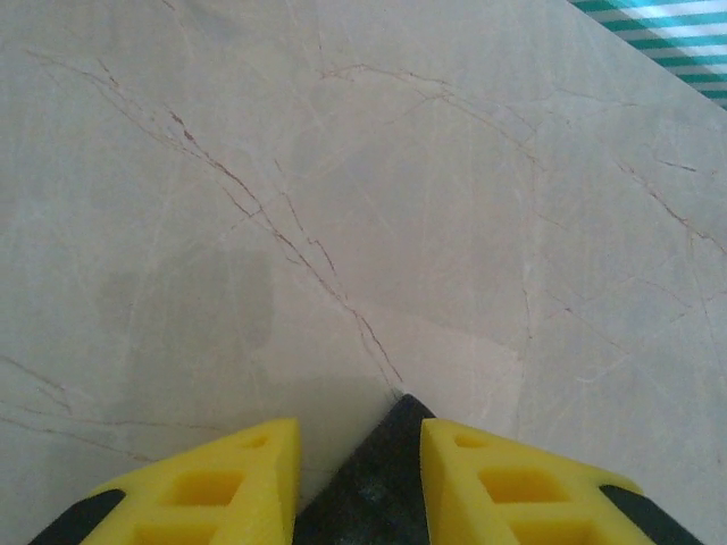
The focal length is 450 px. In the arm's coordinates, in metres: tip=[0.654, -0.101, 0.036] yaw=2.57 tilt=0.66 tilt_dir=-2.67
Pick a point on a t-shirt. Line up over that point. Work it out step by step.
T-shirt: pixel (381, 488)
Going straight down, the gripper lands at: (351, 436)
Offset right in the picture ≈ 0.006 m
Offset up in the picture ≈ -0.011 m
Picture right, in the arm's axes = (cos(yaw), sin(yaw)) = (cos(2.57), sin(2.57)) = (-0.841, 0.541)
Picture up, in the arm's axes = (-sin(yaw), cos(yaw)) = (-0.541, -0.841)
Move = offset right * picture right + offset up * picture up = 0.006 * (-0.841, 0.541) + (-0.011) * (-0.541, -0.841) = (0.001, 0.012) m
Target = tip + move = (0.654, -0.101) + (0.001, 0.012) = (0.655, -0.089) m
Length of the move = sqrt(0.001^2 + 0.012^2) = 0.012 m
Already lined up (within 0.02 m)? 0.012 < 0.02, so yes
